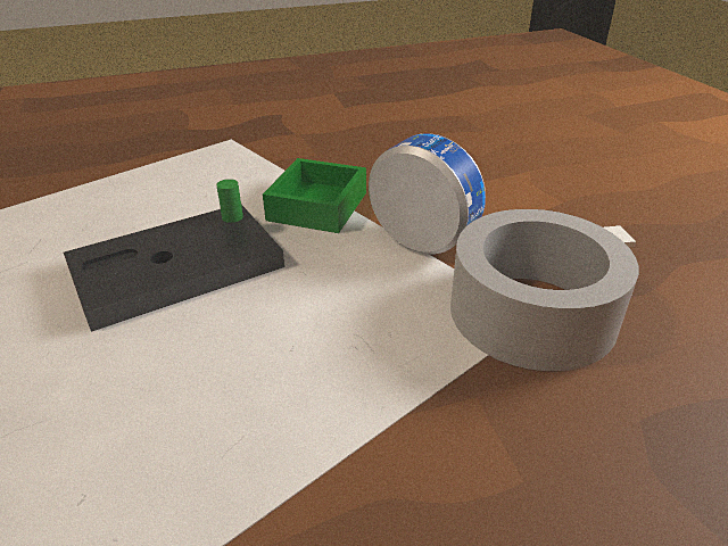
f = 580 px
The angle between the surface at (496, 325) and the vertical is 0 degrees.
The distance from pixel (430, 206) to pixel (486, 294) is 10.0 cm.
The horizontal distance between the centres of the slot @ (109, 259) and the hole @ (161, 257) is 3.6 cm.
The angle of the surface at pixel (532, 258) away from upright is 0 degrees.
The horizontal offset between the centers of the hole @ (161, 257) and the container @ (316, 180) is 14.5 cm.
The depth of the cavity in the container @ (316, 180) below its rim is 2.0 cm.
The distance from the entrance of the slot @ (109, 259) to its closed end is 0.3 cm.
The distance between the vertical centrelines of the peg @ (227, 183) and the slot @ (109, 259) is 9.6 cm.
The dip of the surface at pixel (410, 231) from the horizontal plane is 90 degrees.
